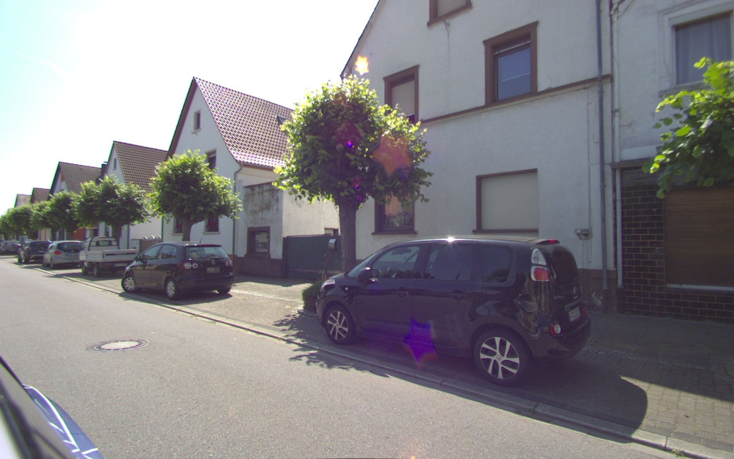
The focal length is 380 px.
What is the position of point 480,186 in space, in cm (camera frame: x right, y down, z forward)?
(316, -106, 1011)

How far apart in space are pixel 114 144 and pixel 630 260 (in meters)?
35.8

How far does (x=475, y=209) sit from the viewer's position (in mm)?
10130

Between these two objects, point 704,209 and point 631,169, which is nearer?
point 704,209

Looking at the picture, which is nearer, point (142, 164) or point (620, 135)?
point (620, 135)

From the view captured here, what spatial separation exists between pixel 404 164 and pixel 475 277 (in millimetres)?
4049

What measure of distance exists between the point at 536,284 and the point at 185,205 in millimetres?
13153

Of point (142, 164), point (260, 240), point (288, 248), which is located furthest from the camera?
point (142, 164)

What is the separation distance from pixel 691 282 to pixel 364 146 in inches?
273

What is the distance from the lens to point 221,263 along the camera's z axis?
1074 centimetres

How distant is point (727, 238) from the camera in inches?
279

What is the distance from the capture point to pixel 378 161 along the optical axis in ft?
26.7

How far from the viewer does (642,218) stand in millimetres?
7810

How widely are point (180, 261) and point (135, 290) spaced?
2936mm

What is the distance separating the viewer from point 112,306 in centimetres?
913

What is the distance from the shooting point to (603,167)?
8.23 meters

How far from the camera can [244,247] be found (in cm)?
1776

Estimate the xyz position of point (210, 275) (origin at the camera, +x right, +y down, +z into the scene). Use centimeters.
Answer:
(-413, 128, 1047)

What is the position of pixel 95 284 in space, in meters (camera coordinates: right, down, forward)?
(-9.94, 2.05, 14.26)

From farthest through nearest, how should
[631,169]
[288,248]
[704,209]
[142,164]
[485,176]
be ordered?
[142,164] > [288,248] > [485,176] > [631,169] > [704,209]

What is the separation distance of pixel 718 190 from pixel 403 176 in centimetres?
590

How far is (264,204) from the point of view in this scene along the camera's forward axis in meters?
16.8
